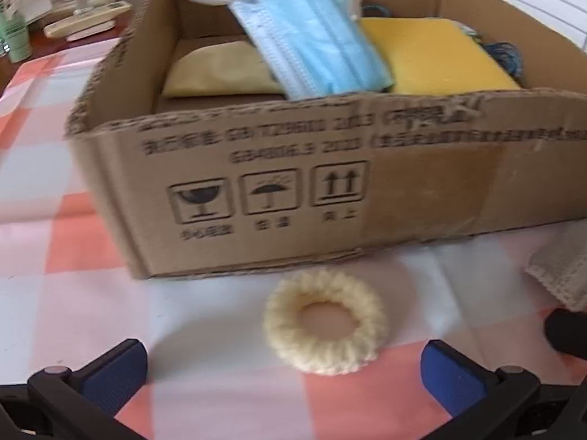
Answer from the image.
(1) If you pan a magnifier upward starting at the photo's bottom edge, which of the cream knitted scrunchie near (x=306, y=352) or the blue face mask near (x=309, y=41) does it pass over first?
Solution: the cream knitted scrunchie
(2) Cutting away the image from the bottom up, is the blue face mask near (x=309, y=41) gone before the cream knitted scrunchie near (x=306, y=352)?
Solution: no
